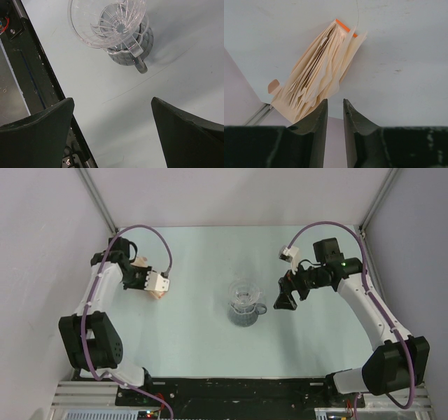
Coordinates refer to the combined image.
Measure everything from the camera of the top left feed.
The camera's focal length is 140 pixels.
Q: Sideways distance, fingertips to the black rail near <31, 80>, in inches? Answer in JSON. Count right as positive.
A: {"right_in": -10.1}
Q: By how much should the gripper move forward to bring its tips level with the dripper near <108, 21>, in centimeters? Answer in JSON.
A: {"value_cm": 15.2}
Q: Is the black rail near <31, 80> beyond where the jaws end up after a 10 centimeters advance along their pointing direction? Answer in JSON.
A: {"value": true}
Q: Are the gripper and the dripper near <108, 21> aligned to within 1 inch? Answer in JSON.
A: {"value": true}
